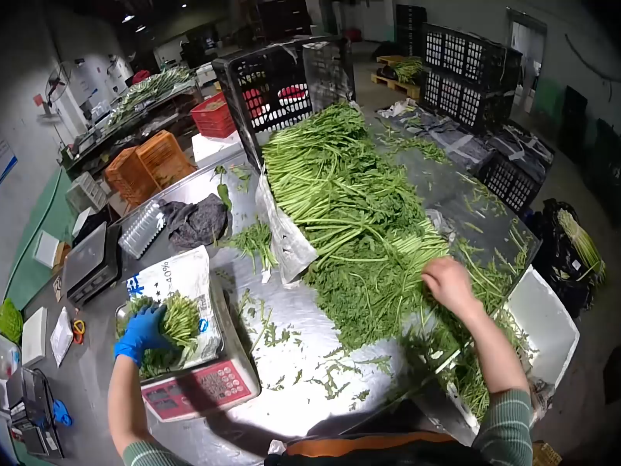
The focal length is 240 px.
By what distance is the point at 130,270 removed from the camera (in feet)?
2.355

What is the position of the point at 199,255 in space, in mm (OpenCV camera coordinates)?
(-273, 55, 540)

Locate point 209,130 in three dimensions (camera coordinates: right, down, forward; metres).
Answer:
(-0.960, -0.988, 1.983)

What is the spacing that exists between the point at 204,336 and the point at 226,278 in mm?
241

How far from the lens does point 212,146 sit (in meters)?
1.897

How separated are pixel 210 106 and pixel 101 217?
1.605 metres

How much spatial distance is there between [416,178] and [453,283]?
0.540m

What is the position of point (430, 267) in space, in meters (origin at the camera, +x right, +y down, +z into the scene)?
(0.217, 0.060, 0.387)

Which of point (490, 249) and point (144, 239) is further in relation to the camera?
point (144, 239)

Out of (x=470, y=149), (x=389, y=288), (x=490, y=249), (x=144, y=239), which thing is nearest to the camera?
(x=389, y=288)

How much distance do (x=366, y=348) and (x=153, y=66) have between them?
11916 mm

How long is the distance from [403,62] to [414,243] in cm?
409.9

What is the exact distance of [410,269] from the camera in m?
0.544

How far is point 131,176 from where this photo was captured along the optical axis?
2.035 meters

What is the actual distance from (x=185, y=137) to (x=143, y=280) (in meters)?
3.157

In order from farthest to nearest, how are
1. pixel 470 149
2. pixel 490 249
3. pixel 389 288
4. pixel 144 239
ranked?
pixel 470 149 > pixel 144 239 > pixel 490 249 > pixel 389 288

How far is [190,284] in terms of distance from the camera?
524 mm

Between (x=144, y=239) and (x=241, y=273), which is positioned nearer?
(x=241, y=273)

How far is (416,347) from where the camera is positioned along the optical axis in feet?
1.540

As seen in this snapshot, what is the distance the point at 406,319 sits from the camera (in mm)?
516

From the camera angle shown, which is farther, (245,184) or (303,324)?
(245,184)

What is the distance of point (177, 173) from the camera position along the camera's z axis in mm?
2403

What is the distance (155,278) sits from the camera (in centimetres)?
52.2
